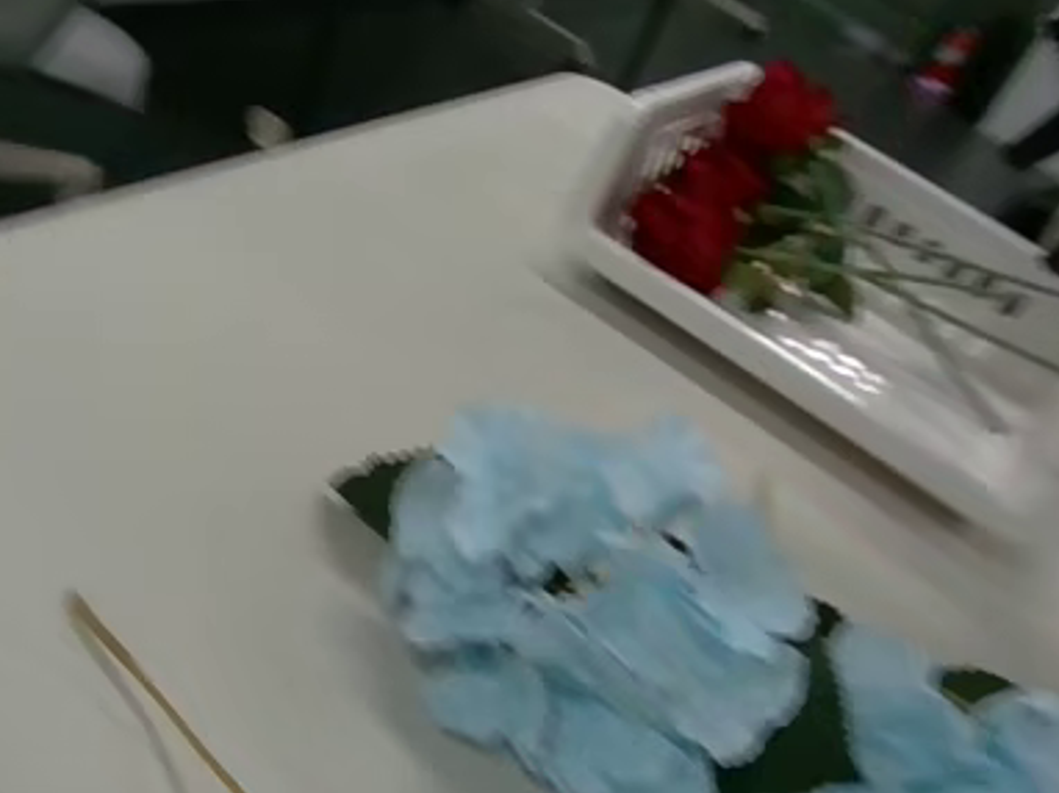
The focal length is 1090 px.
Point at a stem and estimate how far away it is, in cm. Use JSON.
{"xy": [84, 622], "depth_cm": 38.6}
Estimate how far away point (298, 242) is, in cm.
63.5
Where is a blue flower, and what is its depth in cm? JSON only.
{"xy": [616, 630], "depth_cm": 37.2}
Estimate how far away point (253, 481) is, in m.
0.472
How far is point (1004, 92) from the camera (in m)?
5.257
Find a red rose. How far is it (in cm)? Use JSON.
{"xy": [783, 112], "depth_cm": 75.4}
